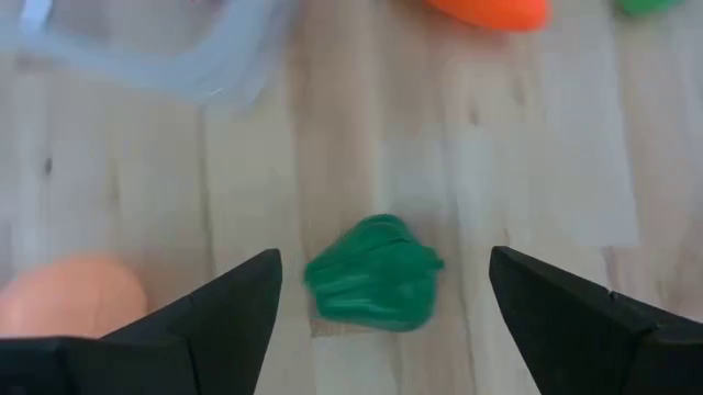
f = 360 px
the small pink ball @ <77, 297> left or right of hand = left
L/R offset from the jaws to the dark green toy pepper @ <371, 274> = 3 mm left
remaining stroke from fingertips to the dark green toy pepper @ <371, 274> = 23 mm
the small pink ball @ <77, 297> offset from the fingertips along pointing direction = 16 mm
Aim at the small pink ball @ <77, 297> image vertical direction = down
